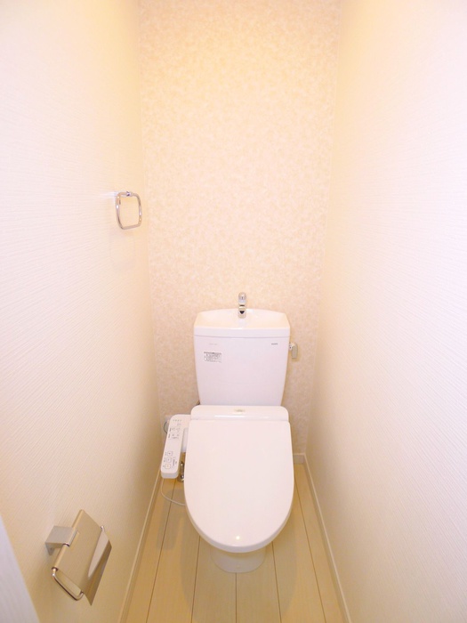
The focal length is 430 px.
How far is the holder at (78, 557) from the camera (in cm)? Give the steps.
Endpoints: (79, 511), (79, 600)
True size ≈ 18.0 cm
Size in pixels = 600 − 511 = 89 px
Distance from the camera = focal length × true size / size in pixels = 430 × 18.0 / 89 = 87.0 cm
